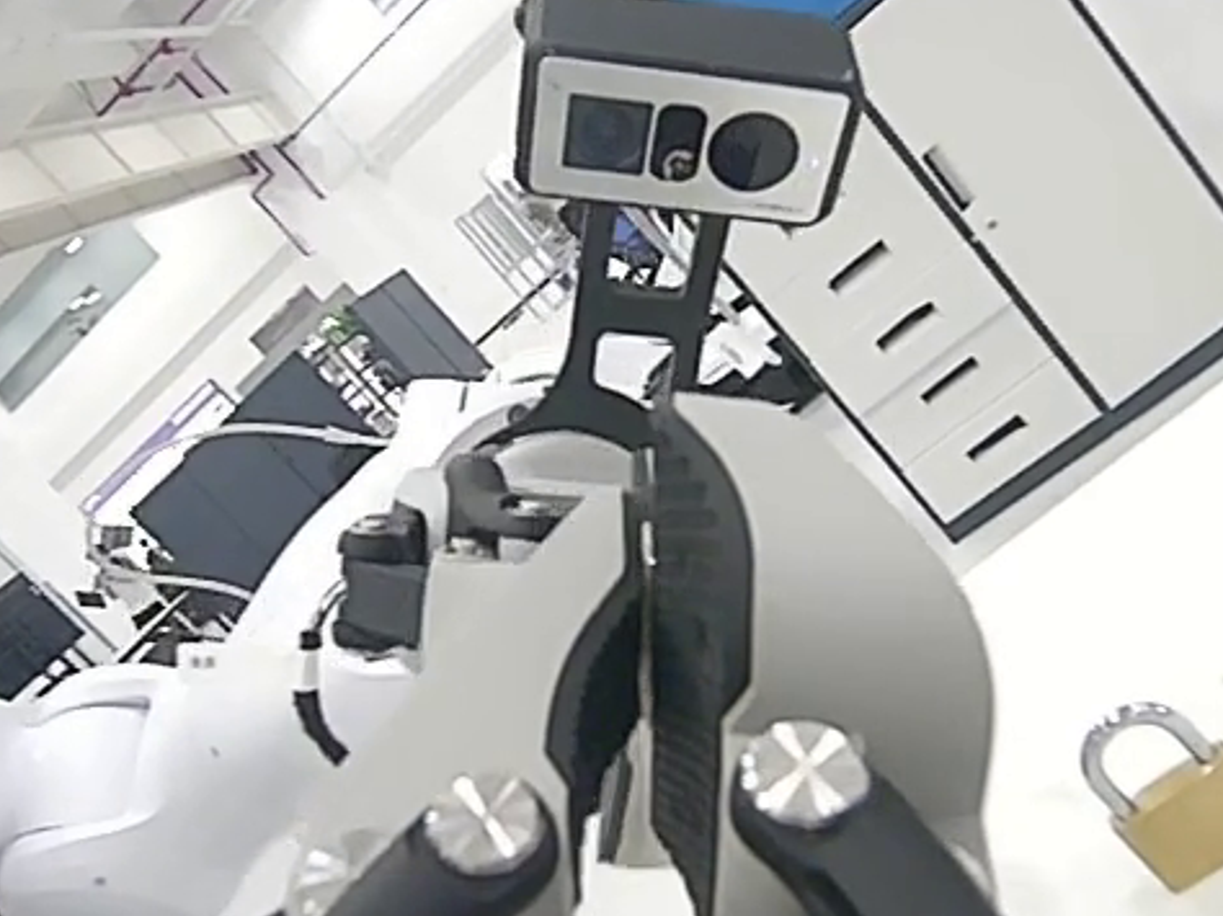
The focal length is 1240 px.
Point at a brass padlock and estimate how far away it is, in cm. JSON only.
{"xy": [1211, 803], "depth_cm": 38.4}
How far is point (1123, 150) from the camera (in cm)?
227.5
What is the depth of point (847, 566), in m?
0.10
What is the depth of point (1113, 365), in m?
2.37
